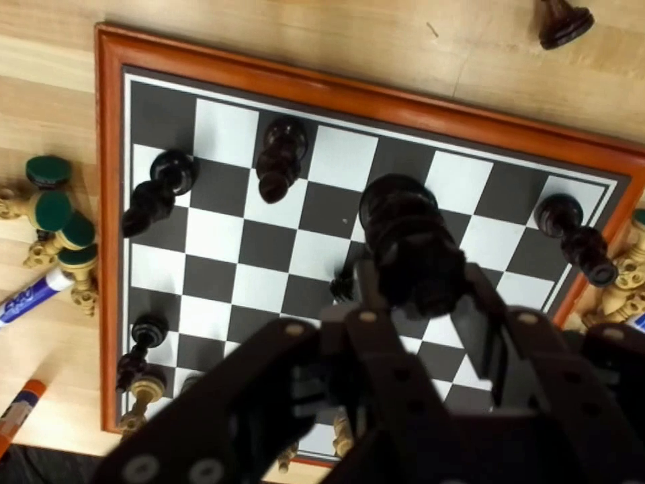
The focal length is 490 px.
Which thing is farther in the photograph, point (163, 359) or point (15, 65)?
point (163, 359)

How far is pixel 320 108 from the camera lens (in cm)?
31.5

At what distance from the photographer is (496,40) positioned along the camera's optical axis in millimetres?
307

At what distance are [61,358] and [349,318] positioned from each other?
0.417 m

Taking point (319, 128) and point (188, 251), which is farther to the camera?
point (188, 251)

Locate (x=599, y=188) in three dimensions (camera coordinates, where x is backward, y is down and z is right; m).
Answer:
(-0.332, -0.036, 0.189)

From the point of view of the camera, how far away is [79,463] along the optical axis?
1918 millimetres

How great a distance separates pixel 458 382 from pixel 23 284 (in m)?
0.377

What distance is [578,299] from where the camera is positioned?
1.260ft

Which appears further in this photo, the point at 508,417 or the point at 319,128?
the point at 319,128

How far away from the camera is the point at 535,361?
103 mm

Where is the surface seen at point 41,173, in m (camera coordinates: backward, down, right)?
(-0.339, -0.047, -0.191)

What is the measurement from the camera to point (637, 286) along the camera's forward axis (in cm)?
38.4

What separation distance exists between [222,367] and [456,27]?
0.276 meters

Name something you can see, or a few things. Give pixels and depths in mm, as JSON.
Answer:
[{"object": "king", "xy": [398, 215], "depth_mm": 180}]

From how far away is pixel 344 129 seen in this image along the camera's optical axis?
32.0cm

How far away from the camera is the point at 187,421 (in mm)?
90

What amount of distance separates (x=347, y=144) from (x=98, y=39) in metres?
0.165
